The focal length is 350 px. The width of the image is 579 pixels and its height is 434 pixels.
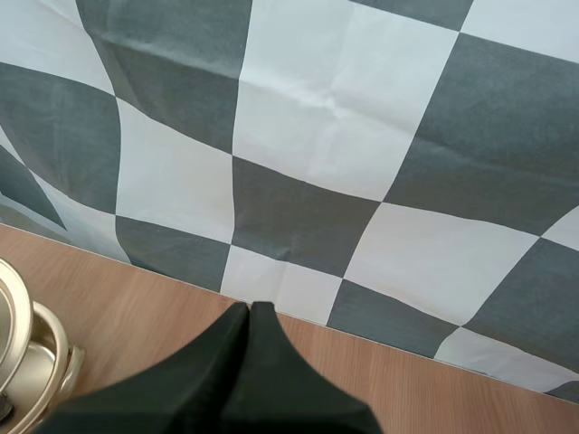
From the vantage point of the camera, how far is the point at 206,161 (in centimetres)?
38.1

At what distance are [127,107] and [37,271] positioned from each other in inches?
10.60

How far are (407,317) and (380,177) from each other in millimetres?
228

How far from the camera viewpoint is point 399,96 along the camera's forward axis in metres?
0.273

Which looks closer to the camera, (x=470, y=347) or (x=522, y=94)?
(x=522, y=94)

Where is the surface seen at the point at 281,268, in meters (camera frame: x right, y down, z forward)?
(-0.013, 0.065, 0.471)

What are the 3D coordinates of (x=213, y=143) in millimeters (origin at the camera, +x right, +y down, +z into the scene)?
(-79, -79, 358)

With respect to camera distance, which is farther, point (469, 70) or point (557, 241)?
point (557, 241)

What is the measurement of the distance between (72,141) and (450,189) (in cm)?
42.7

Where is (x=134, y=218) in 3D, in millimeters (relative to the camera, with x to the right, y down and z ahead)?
(-210, -3, 467)

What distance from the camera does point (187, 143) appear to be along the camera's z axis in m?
0.374

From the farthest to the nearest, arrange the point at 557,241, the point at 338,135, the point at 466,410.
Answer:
the point at 466,410
the point at 557,241
the point at 338,135

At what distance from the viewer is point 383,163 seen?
0.309m

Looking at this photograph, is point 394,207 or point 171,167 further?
point 171,167

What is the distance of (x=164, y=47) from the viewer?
310mm

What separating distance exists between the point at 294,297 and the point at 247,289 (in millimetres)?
67

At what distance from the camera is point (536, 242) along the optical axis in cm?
33.8

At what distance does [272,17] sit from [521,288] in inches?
14.29

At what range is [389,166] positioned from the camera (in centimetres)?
30.9

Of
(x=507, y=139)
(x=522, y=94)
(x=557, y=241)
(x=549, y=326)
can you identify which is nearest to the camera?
(x=522, y=94)

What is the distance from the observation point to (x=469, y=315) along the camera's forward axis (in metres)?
0.418

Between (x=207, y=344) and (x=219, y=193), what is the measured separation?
1.123 feet

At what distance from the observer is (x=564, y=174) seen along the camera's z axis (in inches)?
10.79
